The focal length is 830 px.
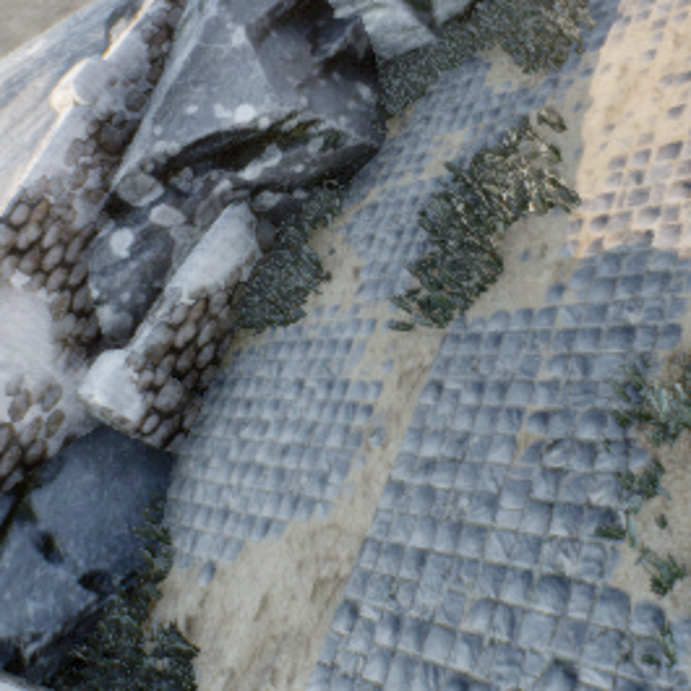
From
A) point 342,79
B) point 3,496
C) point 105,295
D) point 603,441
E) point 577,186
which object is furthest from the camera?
point 342,79

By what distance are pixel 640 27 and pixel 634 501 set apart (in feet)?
18.2

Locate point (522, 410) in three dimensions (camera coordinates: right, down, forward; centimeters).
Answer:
(146, 49, 687)

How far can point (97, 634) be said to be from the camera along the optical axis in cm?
906

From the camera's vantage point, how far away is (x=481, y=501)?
6.68 meters

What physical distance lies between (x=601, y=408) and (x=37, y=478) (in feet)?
20.9

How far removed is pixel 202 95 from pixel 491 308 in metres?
5.09

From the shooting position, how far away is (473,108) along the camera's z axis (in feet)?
32.9

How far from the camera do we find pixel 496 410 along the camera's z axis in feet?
23.2

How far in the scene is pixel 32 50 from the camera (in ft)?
59.5

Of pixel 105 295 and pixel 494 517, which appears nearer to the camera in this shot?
pixel 494 517

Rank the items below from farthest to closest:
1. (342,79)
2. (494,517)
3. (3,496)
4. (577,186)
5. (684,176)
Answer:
(342,79) → (3,496) → (577,186) → (684,176) → (494,517)

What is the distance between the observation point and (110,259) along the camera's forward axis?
407 inches

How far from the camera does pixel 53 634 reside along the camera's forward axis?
28.3ft

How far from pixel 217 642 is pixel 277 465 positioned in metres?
1.67

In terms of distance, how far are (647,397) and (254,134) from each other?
6.52 metres

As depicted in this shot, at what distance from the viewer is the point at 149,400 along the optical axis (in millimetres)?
9885

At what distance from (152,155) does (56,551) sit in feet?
15.2

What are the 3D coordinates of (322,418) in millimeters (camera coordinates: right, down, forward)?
(-215, 677, 8630)

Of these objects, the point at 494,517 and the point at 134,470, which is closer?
the point at 494,517

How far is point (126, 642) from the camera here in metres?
8.57

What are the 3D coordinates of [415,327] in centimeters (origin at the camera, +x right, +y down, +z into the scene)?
(72, -22, 841)

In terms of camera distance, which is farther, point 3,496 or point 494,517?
point 3,496
